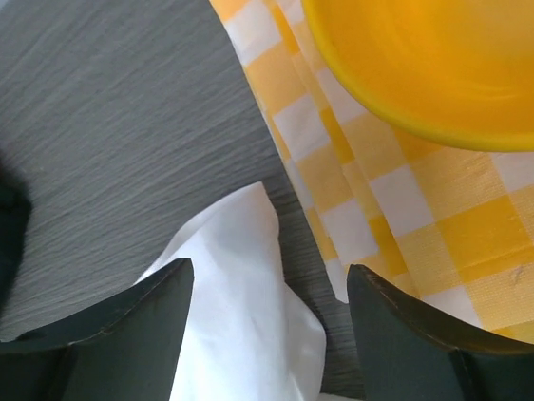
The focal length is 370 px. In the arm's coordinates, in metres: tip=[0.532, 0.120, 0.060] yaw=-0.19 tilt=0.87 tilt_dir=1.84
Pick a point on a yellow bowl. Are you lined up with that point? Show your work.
Yellow bowl: at (445, 66)
Going straight down, the gripper lands at: (305, 256)
Error right in the picture ≈ 0.060 m
Error up in the picture ≈ 0.076 m
Picture right, in the arm's axes = (cos(yaw), sin(yaw)) = (cos(-0.19), sin(-0.19)) = (0.982, -0.189)
Picture up, in the arm's axes = (-sin(yaw), cos(yaw)) = (0.189, 0.982)
Move = error right × picture right + error up × picture up = 0.060 × (0.982, -0.189) + 0.076 × (0.189, 0.982) = (0.073, 0.063) m
Target = tip + move = (0.532, 0.120) + (0.073, 0.063) = (0.605, 0.183) m
Length of the move = √(0.073² + 0.063²) = 0.096 m
Lined up (within 0.02 m)? 0.096 ≥ 0.02, so no
